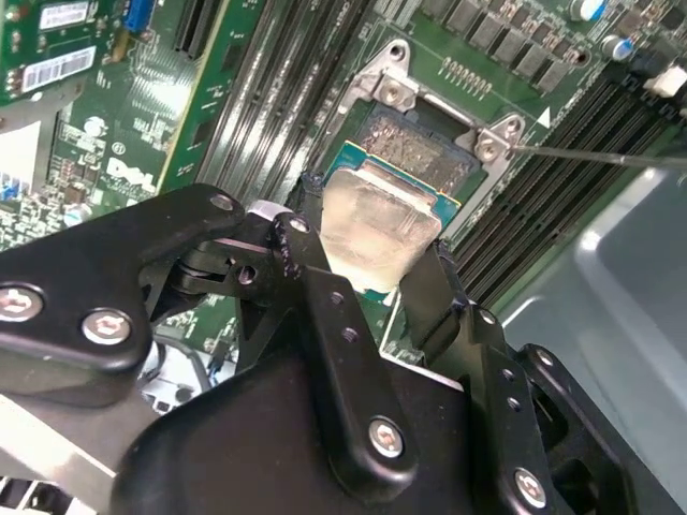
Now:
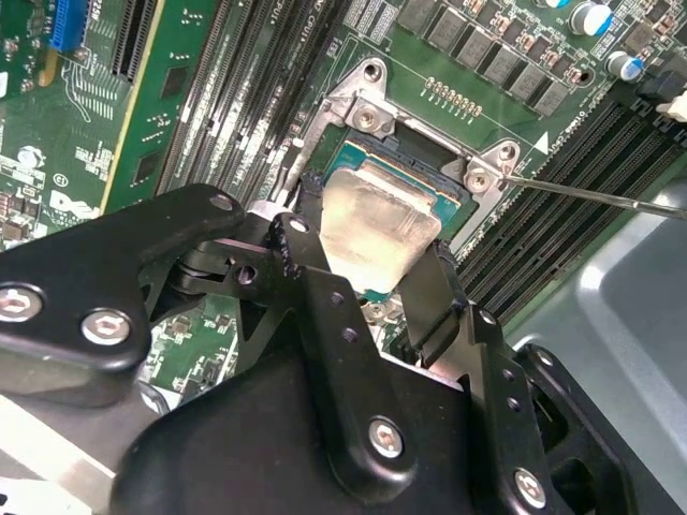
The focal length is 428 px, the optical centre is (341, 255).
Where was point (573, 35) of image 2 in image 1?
[572, 21]
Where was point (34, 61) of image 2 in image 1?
[113, 39]
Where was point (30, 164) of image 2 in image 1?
[94, 134]
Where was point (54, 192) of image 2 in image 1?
[111, 159]
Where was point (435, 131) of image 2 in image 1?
[450, 105]
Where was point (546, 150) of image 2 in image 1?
[548, 124]
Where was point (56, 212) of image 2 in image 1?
[112, 179]
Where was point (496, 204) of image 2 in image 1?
[503, 173]
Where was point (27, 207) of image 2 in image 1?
[87, 173]
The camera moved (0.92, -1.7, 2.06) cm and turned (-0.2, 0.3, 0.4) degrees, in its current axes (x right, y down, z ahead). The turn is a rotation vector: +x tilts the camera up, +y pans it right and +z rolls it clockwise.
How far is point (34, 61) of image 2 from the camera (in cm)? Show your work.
Match in image 1: (113, 39)
Lens distortion: small
Corrected for the turn = (113, 39) rotated by (0.2, -0.3, -0.4) degrees = (108, 38)
Parallax in x = 108 - 34 = 74 px
Pixels from centre = 108 - 341 = -233 px
Depth = (focal length * move right - pixels from centre * move ahead) / parallax = (428 * 0.92 - (-233) * 2.06) / 74 = (393.76 - (-479.98)) / 74 = 873.74 / 74 = 11.8 cm
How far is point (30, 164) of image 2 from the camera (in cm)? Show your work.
Match in image 1: (94, 134)
Lens distortion: small
Corrected for the turn = (94, 134) rotated by (0.2, -0.3, -0.4) degrees = (90, 134)
Parallax in x = 90 - 30 = 60 px
Pixels from centre = 90 - 341 = -251 px
Depth = (focal length * move right - pixels from centre * move ahead) / parallax = (428 * 0.92 - (-251) * 2.06) / 60 = (393.76 - (-517.06)) / 60 = 910.82 / 60 = 15.2 cm
